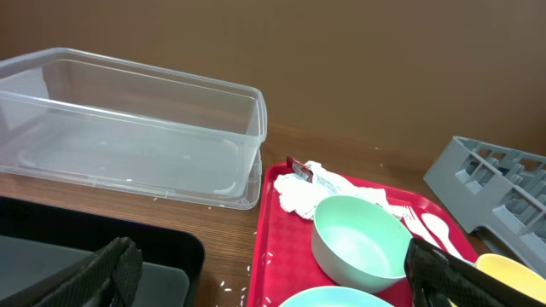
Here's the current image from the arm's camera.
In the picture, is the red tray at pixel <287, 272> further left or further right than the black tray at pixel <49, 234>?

right

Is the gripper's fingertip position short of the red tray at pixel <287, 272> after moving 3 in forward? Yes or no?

yes

